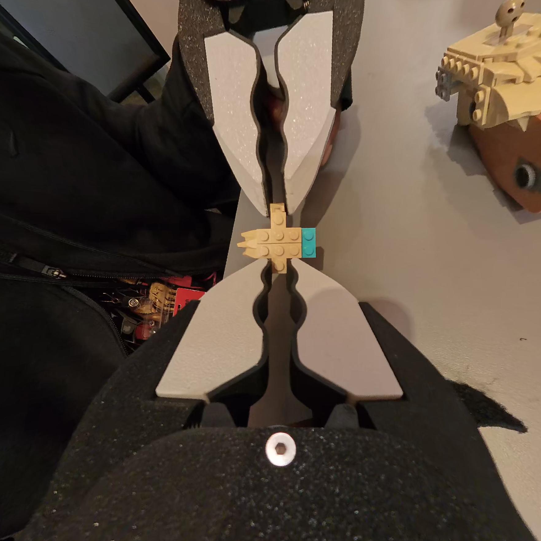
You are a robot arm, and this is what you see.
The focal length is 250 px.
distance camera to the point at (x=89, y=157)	10 in
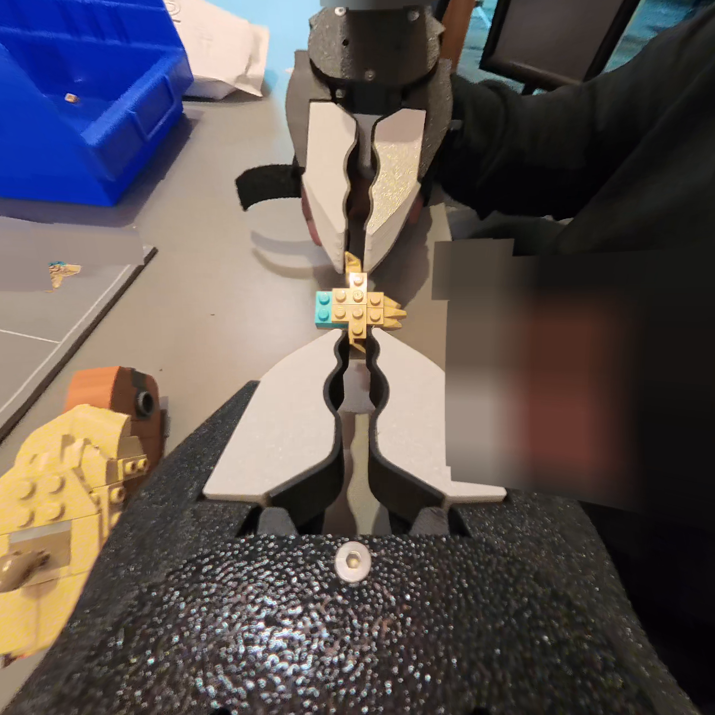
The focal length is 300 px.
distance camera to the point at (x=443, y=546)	2 in
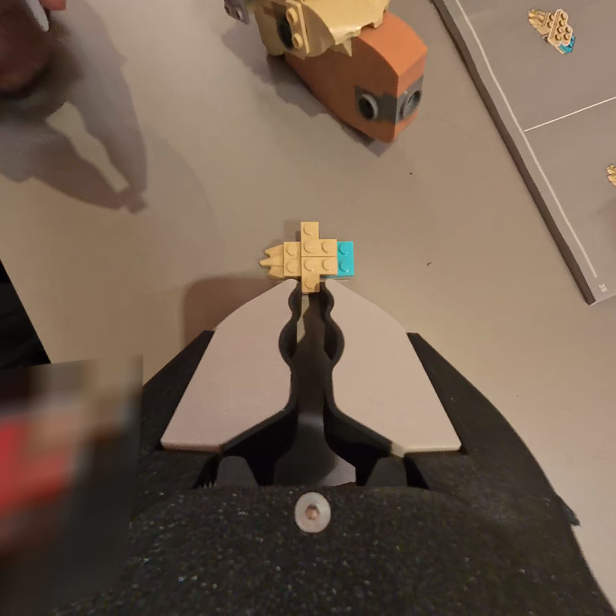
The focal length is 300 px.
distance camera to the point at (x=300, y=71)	6 in
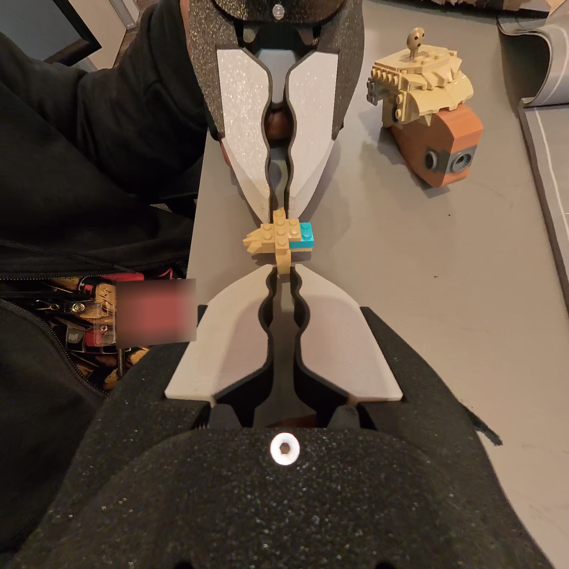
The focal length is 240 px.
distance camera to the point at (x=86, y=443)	2 in
